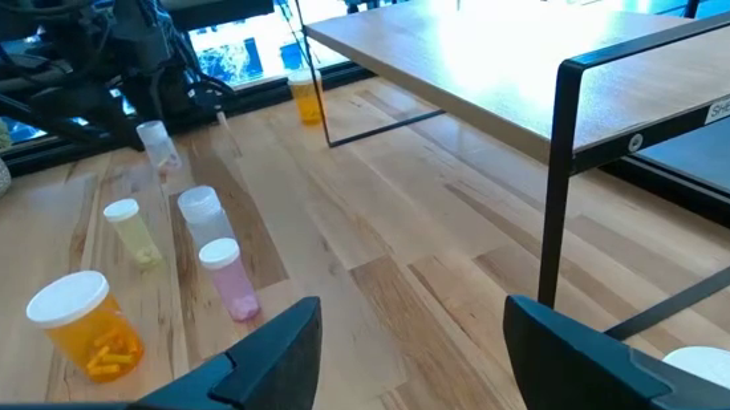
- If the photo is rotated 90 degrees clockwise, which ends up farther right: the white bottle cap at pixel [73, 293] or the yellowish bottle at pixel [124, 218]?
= the yellowish bottle
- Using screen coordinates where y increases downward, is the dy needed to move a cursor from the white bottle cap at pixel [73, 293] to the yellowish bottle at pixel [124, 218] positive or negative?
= negative
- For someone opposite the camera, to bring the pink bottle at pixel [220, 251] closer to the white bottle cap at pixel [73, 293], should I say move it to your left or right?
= right
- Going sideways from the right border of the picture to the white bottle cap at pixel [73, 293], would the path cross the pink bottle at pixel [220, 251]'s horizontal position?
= yes
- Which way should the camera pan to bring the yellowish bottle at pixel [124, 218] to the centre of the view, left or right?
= left
